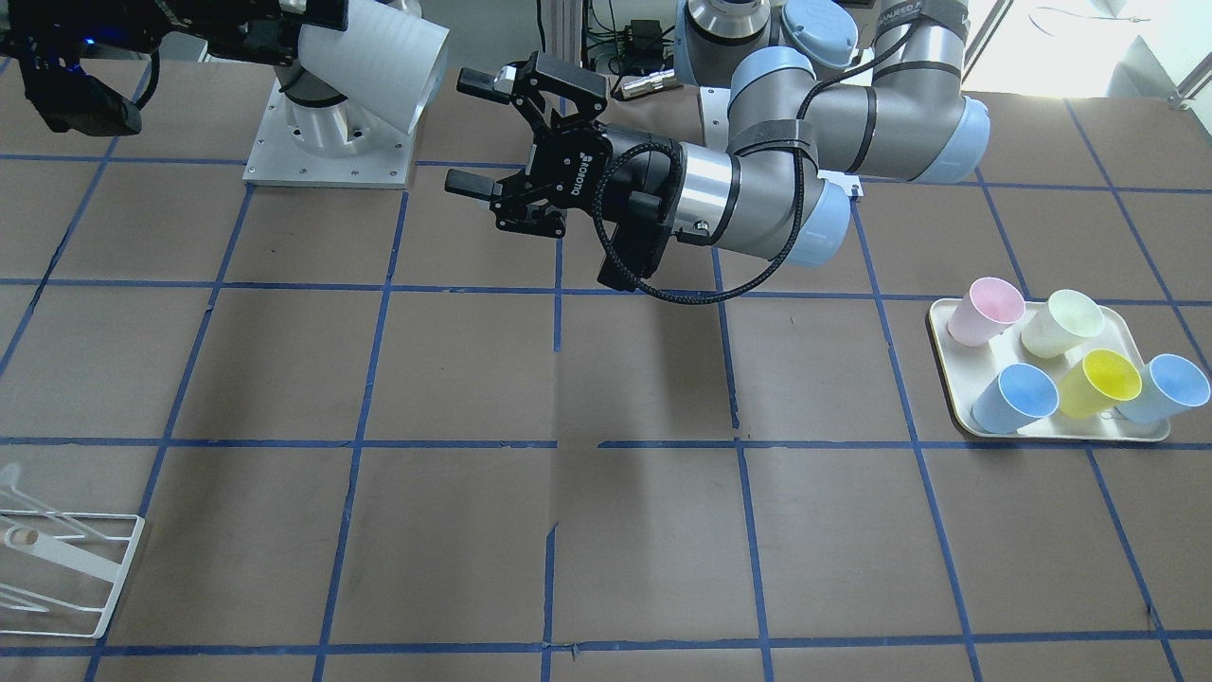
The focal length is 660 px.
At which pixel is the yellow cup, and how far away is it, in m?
(1103, 378), 0.884 m
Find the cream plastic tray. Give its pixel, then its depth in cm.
(996, 387), 84.6 cm
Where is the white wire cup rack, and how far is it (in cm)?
(56, 552), 65.2 cm
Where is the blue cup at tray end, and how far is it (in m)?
(1171, 383), 0.879 m
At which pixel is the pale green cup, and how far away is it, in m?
(1069, 317), 0.931 m
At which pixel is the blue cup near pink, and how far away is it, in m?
(1021, 393), 0.874 m
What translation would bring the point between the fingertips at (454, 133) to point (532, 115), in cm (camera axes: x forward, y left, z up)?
-2.8, -6.3, 0.4
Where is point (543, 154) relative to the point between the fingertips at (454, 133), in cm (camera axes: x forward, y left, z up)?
0.1, -6.9, -1.6
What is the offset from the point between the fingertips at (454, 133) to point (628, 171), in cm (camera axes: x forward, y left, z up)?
-0.8, -13.3, -3.2
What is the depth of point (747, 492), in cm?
83.2
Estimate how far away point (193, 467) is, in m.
0.814
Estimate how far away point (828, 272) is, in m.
1.011
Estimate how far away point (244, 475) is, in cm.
81.4
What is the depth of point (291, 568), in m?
0.762
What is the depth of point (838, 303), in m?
0.982
